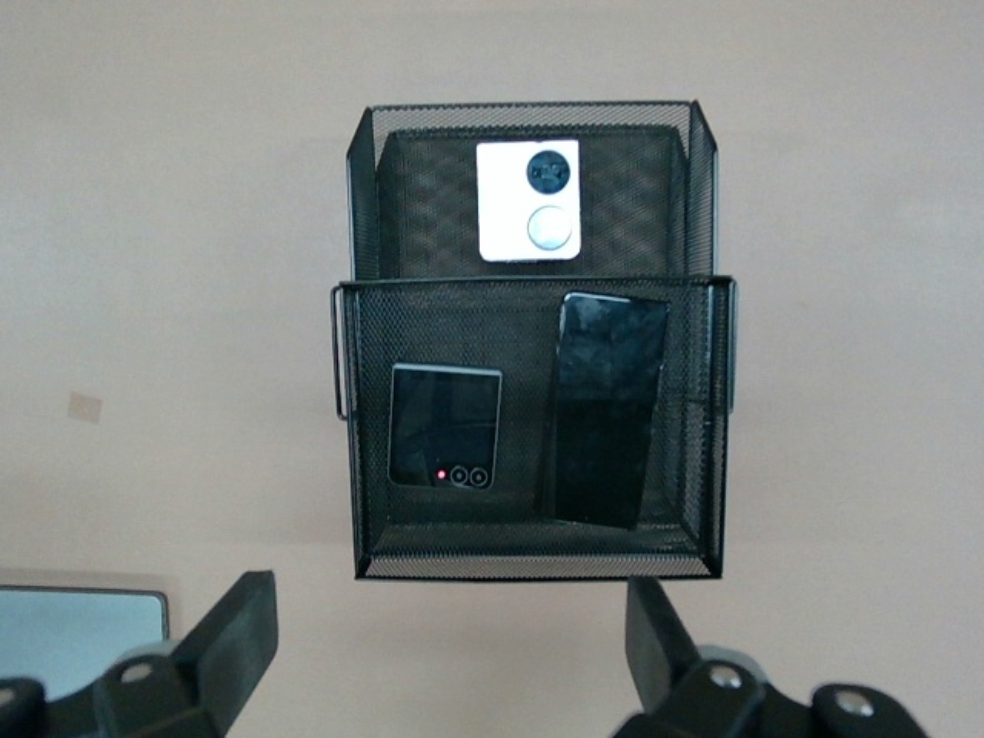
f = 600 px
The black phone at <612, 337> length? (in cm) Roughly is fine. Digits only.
16

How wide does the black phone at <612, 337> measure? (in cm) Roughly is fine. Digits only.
7

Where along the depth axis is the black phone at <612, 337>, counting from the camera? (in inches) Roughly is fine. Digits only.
16

